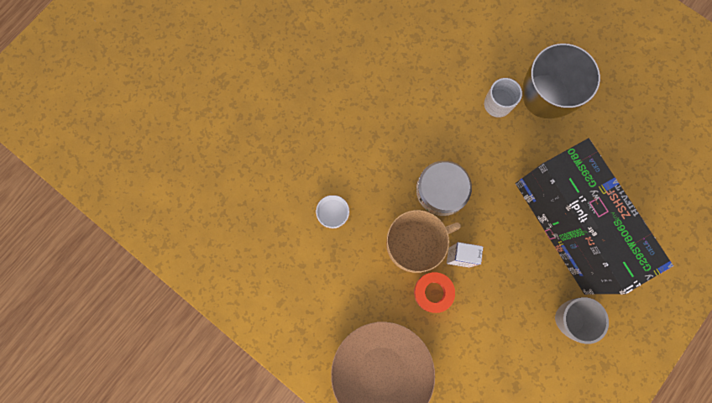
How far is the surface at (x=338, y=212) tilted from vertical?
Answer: 90°
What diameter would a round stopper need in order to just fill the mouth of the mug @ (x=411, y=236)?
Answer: 3 inches
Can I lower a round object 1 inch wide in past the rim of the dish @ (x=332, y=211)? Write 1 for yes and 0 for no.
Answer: 1
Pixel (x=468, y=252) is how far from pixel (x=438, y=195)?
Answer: 4 inches
